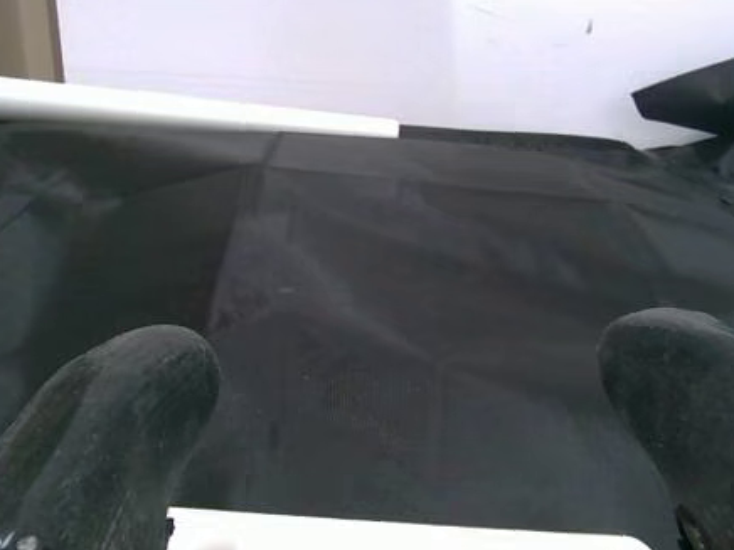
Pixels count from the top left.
What's the z-distance of the spot at column 196, row 343 from the camera? 92 mm
Does the spot at column 364, row 389 lie farther from the camera than the spot at column 611, row 101? Answer yes or no. no
What's the range from the camera to the spot at column 504, row 449? 217 mm
Would you say the spot at column 679, row 505 or the spot at column 192, row 115 is farther from the camera? the spot at column 192, row 115
Based on this photo, what's the distance between the spot at column 47, row 152 and the spot at column 196, row 343? 440 mm
